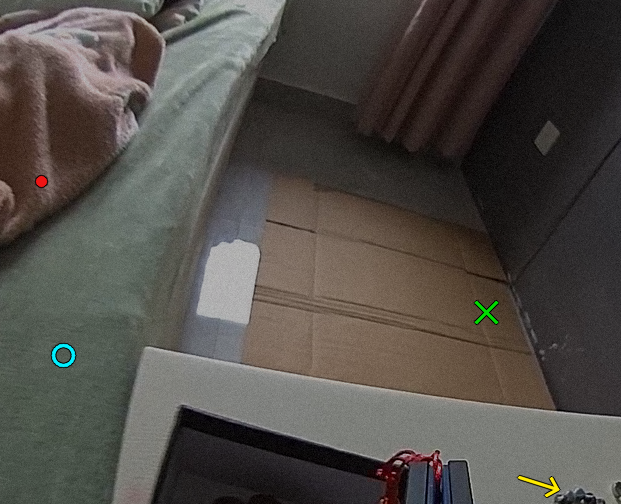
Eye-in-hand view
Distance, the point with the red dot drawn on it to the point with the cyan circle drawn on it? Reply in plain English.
Straight-line distance, the point with the red dot drawn on it to the point with the cyan circle drawn on it: 13.9 centimeters.

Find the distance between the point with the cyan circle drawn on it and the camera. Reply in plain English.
The point with the cyan circle drawn on it appears at a camera distance of 24.8 centimeters.

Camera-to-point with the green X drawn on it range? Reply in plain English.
Seen from the camera, the point with the green X drawn on it lies at a depth of 112.4 centimeters.

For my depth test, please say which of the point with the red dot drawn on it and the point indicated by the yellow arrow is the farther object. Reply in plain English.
Comparing the point with the red dot drawn on it with the point indicated by the yellow arrow, the object at greater depth is the point with the red dot drawn on it.

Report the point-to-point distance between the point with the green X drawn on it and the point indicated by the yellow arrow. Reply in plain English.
The Euclidean distance from the point with the green X drawn on it to the point indicated by the yellow arrow measures 90.8 centimeters.

